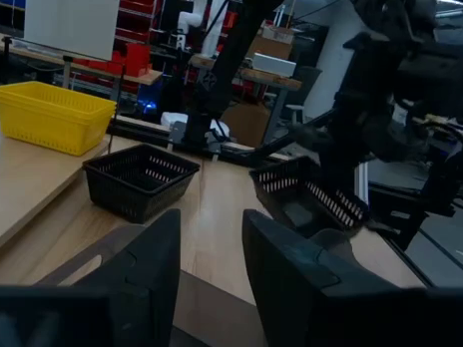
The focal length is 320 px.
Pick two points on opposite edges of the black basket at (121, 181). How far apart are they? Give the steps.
Physical size: about 17.8 cm
Edges: (91, 199), (199, 165)
Apparent size = sqrt((199 - 91)^2 + (199 - 165)^2) = 113 px
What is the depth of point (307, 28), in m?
3.92
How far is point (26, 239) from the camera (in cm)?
34.8
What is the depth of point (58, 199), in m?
0.44
